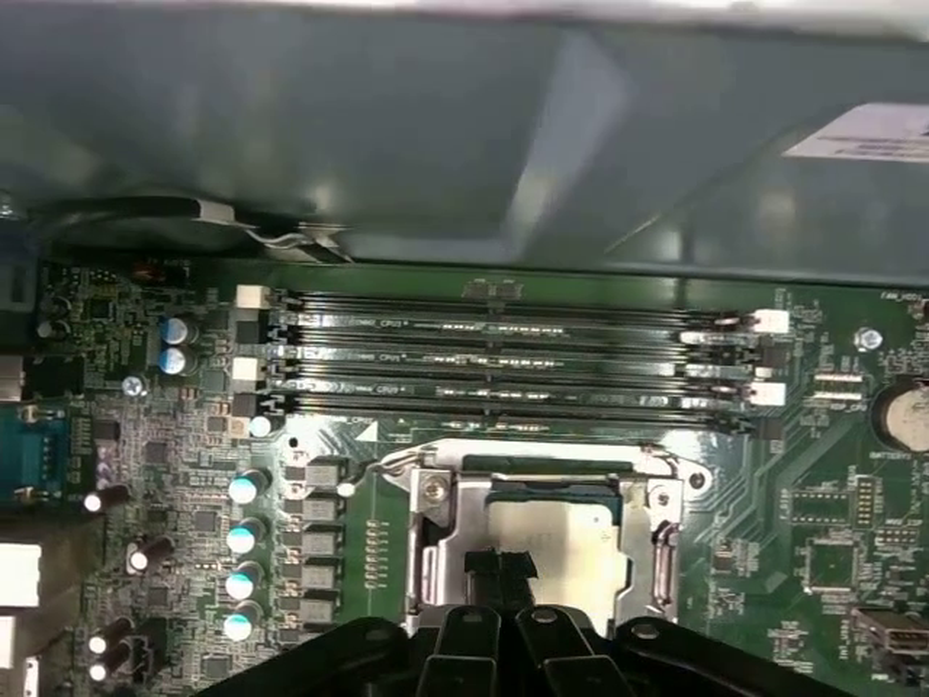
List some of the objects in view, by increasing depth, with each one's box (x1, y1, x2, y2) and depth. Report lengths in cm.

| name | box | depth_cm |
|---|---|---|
| green motherboard | [41, 258, 929, 697] | 16.3 |
| cylindrical capacitor | [89, 642, 132, 682] | 16.9 |
| cylindrical capacitor | [84, 484, 131, 513] | 17.0 |
| cylindrical capacitor | [87, 617, 134, 655] | 17.1 |
| cylindrical capacitor | [129, 536, 174, 572] | 17.1 |
| cylindrical capacitor | [160, 317, 199, 346] | 17.2 |
| cylindrical capacitor | [248, 415, 286, 439] | 17.2 |
| cylindrical capacitor | [158, 346, 197, 376] | 17.2 |
| cylindrical capacitor | [226, 517, 267, 555] | 17.2 |
| cylindrical capacitor | [225, 561, 264, 601] | 17.3 |
| cylindrical capacitor | [228, 469, 270, 505] | 17.3 |
| cylindrical capacitor | [224, 600, 263, 642] | 17.5 |
| cylindrical capacitor | [36, 319, 71, 341] | 17.6 |
| cylindrical capacitor | [41, 295, 73, 318] | 17.7 |
| black RAM slot | [282, 338, 758, 375] | 17.9 |
| black RAM slot | [289, 293, 750, 331] | 17.9 |
| black RAM slot | [287, 328, 745, 364] | 17.9 |
| black RAM slot | [289, 363, 746, 399] | 18.0 |
| black RAM slot | [286, 395, 753, 434] | 18.0 |

